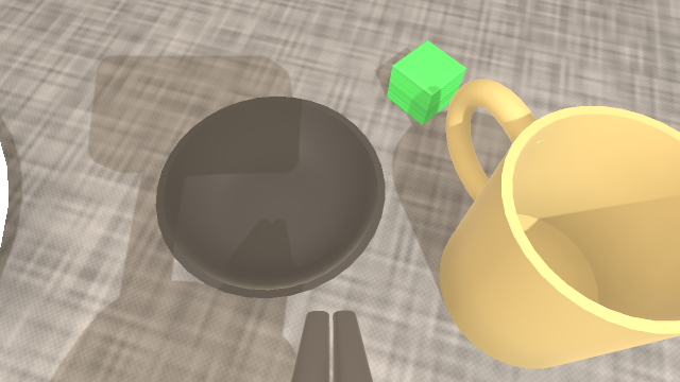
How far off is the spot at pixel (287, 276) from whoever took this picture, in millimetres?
It's 175 mm away.
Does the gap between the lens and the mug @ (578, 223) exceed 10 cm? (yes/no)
Yes
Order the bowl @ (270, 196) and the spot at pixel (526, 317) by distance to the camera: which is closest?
That's the spot at pixel (526, 317).
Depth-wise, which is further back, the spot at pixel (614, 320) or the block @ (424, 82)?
The block @ (424, 82), it's more distant.
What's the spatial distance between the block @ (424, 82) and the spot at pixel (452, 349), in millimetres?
I'd say 116 mm.
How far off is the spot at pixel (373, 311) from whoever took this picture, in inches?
It's about 7.0 in away.
